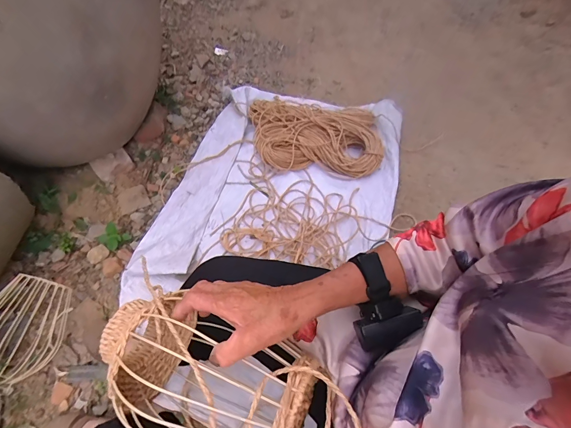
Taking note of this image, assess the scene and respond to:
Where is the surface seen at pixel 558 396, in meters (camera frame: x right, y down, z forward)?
(0.154, 0.104, 0.181)

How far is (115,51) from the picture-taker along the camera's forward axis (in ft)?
2.577

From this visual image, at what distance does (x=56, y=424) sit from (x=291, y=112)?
1129 millimetres

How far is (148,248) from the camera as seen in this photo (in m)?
0.935

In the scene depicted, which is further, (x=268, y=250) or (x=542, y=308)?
(x=268, y=250)

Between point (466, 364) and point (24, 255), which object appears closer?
point (466, 364)

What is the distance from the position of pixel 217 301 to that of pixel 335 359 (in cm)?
16.3

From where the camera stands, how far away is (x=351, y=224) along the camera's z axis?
1012 millimetres

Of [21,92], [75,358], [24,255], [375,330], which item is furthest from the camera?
[24,255]

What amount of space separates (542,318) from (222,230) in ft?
2.846

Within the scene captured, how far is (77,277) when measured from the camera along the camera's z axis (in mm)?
920

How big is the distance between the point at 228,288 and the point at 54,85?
2.295ft

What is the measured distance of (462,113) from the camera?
1269mm

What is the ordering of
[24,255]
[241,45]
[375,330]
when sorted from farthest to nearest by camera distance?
[241,45] → [24,255] → [375,330]

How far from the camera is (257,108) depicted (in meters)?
1.227

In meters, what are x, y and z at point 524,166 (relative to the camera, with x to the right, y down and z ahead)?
(0.847, -0.169, 1.131)

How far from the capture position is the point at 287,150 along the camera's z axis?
3.782ft

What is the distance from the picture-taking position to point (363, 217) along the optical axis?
101.9 centimetres

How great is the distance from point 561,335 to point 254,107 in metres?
1.185

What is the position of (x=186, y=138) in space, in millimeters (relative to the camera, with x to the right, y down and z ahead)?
(-385, -293, 1247)

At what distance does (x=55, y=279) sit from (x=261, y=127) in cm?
82.0

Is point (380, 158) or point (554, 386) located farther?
point (380, 158)

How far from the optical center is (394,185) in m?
1.097
